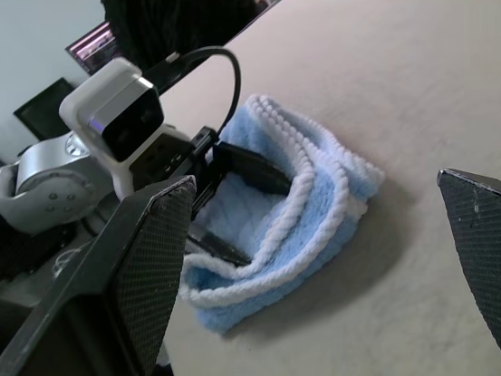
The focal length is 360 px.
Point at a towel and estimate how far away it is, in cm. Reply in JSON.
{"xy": [299, 218], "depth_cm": 19.1}
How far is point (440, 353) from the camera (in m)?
0.129
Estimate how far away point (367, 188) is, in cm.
18.5
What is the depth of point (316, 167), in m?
0.206
